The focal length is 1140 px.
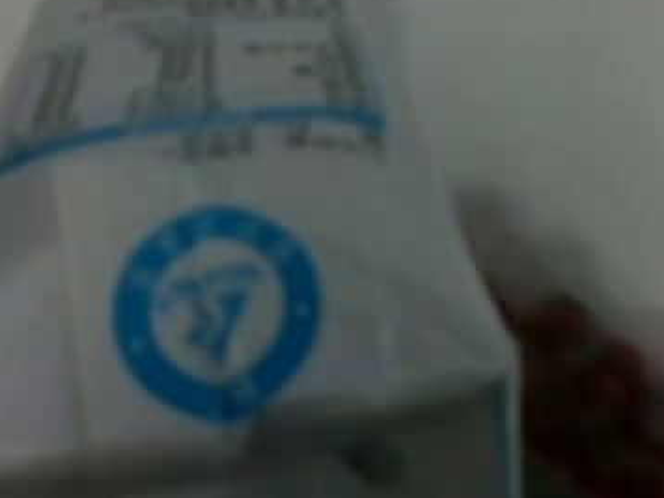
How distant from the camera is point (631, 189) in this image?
32.9 centimetres

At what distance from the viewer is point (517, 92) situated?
34.2cm

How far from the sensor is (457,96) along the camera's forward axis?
35.0 cm

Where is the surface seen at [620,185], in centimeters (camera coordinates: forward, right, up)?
(33.0, 8.4, 1.9)

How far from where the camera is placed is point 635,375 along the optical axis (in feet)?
1.026

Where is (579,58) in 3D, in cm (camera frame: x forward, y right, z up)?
(33.4, 7.3, 5.6)

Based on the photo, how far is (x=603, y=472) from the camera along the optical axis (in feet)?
1.035

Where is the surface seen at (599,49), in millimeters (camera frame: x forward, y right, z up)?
(331, 78, 58)

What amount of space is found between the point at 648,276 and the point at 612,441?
49 millimetres

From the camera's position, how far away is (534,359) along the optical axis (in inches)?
12.60

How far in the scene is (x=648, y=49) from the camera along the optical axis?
325 mm

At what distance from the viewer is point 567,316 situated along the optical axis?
0.321m

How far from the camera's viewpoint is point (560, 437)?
12.52 inches
